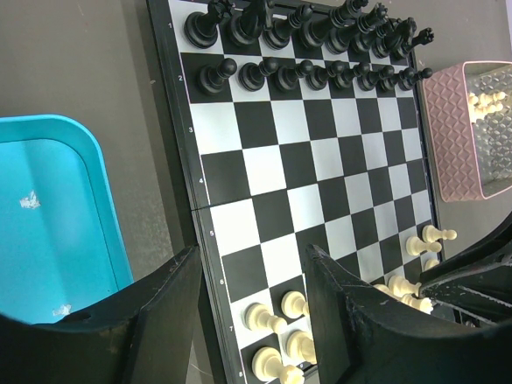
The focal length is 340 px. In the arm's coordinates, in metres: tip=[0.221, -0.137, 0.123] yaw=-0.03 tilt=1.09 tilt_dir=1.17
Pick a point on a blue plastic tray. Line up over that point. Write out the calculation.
Blue plastic tray: at (45, 254)
Going straight down, the gripper lands at: (164, 251)
Gap right in the image ≈ -0.073 m
Gap up in the image ≈ -0.001 m
Image right, in the arm's axes = (cos(yaw), sin(yaw)) = (cos(-0.03), sin(-0.03)) = (1.000, -0.030)
Image up, in the arm's axes = (-sin(yaw), cos(yaw)) = (0.030, 1.000)
Move = gap right · image right + gap up · image up = -0.073 · (1.000, -0.030) + (-0.001) · (0.030, 1.000) = (-0.073, 0.001) m
Target = tip + move = (0.221, -0.137) + (-0.073, 0.001) = (0.148, -0.136) m
Length of the move = √((-0.073)² + 0.001²) = 0.073 m
Lined up to begin with (within 0.02 m)? 0.073 ≥ 0.02, so no
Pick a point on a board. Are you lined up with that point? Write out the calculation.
Board: at (289, 171)
Going straight down, the gripper lands at: (164, 251)
Gap right in the image ≈ 0.095 m
Gap up in the image ≈ 0.065 m
Image right, in the arm's axes = (cos(yaw), sin(yaw)) = (cos(-0.03), sin(-0.03)) = (1.000, -0.030)
Image up, in the arm's axes = (-sin(yaw), cos(yaw)) = (0.030, 1.000)
Move = gap right · image right + gap up · image up = 0.095 · (1.000, -0.030) + 0.065 · (0.030, 1.000) = (0.097, 0.062) m
Target = tip + move = (0.221, -0.137) + (0.097, 0.062) = (0.318, -0.075) m
Length of the move = √(0.097² + 0.062²) = 0.115 m
Lined up (within 0.02 m)? 0.115 ≥ 0.02, so no
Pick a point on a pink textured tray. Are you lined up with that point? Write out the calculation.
Pink textured tray: at (466, 181)
Going straight down, the gripper lands at: (164, 251)
Gap right in the image ≈ 0.376 m
Gap up in the image ≈ 0.084 m
Image right, in the arm's axes = (cos(yaw), sin(yaw)) = (cos(-0.03), sin(-0.03)) = (1.000, -0.030)
Image up, in the arm's axes = (-sin(yaw), cos(yaw)) = (0.030, 1.000)
Move = gap right · image right + gap up · image up = 0.376 · (1.000, -0.030) + 0.084 · (0.030, 1.000) = (0.379, 0.073) m
Target = tip + move = (0.221, -0.137) + (0.379, 0.073) = (0.600, -0.064) m
Length of the move = √(0.379² + 0.073²) = 0.386 m
Lined up (within 0.02 m)? 0.386 ≥ 0.02, so no
